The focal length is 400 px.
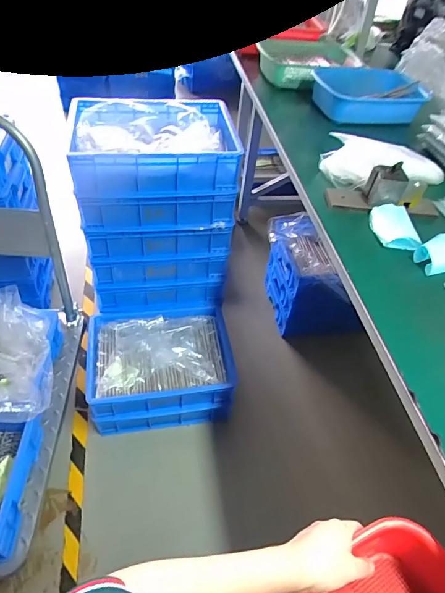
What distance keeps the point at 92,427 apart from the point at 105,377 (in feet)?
0.63

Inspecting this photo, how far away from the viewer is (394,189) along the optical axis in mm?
746

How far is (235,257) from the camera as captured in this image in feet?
5.76

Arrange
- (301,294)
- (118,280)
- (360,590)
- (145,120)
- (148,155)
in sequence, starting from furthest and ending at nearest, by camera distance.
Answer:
(301,294) → (118,280) → (145,120) → (148,155) → (360,590)

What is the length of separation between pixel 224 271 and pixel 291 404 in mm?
560

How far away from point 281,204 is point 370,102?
801mm

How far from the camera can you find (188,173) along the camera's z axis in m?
0.95

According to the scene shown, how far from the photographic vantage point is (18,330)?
1046 millimetres

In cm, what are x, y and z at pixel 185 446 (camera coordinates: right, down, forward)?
(-10.6, 42.8, 113.6)

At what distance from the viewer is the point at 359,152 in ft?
2.79

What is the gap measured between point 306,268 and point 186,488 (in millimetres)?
747

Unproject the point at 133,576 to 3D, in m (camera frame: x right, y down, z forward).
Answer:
(-0.070, 0.221, 0.315)

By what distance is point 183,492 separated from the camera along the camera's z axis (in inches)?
42.23

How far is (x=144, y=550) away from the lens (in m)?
0.99

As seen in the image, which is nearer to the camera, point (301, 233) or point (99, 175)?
point (99, 175)

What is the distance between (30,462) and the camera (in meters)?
0.93

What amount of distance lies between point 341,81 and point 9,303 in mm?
1046

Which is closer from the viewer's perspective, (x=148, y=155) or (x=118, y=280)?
(x=148, y=155)

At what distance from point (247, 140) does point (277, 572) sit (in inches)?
61.74

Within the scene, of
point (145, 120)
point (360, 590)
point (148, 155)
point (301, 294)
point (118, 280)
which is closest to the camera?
point (360, 590)

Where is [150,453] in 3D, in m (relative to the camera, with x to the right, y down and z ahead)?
(-0.204, 0.446, 1.132)

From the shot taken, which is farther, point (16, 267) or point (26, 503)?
point (16, 267)

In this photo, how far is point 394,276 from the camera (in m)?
0.68
